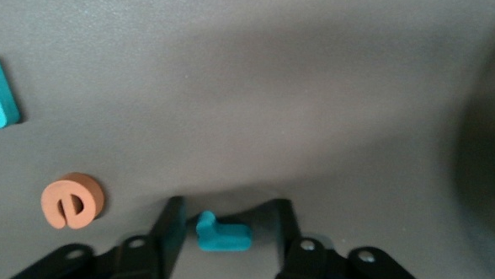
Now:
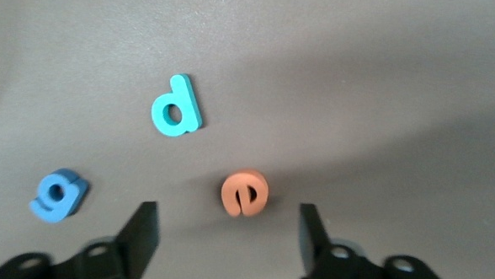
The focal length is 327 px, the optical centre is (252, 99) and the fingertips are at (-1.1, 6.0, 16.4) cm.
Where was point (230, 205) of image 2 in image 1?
[52, 216]
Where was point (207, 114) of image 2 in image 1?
[26, 106]
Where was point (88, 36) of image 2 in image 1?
out of view
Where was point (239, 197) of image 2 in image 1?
[63, 208]
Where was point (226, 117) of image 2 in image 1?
[55, 111]
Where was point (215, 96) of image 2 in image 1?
[38, 84]
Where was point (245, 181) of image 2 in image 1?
[69, 189]
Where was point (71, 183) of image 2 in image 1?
out of view
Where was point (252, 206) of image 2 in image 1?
[78, 218]
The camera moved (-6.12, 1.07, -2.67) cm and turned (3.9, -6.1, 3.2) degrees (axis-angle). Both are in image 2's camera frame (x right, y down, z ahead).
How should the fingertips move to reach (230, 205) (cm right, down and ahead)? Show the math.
Same point in image 1: (52, 216)
Lens distortion: small
Corrected for the turn = (52, 216) rotated by (-3.9, 6.1, -3.2) degrees = (99, 244)
Parallax in x = 99 − 230 = -131 px
Pixels from centre = 99 − 252 = -153 px
Depth = (focal length × move right − pixels from centre × move ahead) / parallax = (327 × (-6.12) − (-153) × (-2.67)) / (-131) = (-2001.24 − 408.51) / (-131) = -2409.75 / (-131) = 18.4 cm
Right of the camera = (x − centre x) × depth / focal length = (230 − 252) × 18.4 / 327 = -1.2 cm
Down from the camera = (y − centre y) × depth / focal length = (205 − 99) × 18.4 / 327 = 6.0 cm
Offset = (right, down, depth) − fingertips = (-1.2, 6.0, 18.4) − (-1.1, 6.0, 16.4) = (-0.1, 0.0, 2.0) cm
If I closed now, would that point be between the fingertips? no
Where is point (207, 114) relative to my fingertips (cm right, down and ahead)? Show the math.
Same point in image 1: (26, 106)
Lens distortion: small
Corrected for the turn = (26, 106) rotated by (-3.9, 6.1, -3.2) degrees = (74, 138)
Parallax in x = 74 − 207 = -133 px
Pixels from centre = 74 − 252 = -178 px
Depth = (focal length × move right − pixels from centre × move ahead) / parallax = (327 × (-6.12) − (-178) × (-2.67)) / (-133) = (-2001.24 − 475.26) / (-133) = -2476.5 / (-133) = 18.6 cm
Right of the camera = (x − centre x) × depth / focal length = (207 − 252) × 18.6 / 327 = -2.6 cm
Down from the camera = (y − centre y) × depth / focal length = (114 − 99) × 18.6 / 327 = 0.9 cm
Offset = (right, down, depth) − fingertips = (-2.6, 0.9, 18.6) − (-1.1, 6.0, 16.4) = (-1.5, -5.1, 2.2) cm
If I closed now, would that point be between the fingertips? no
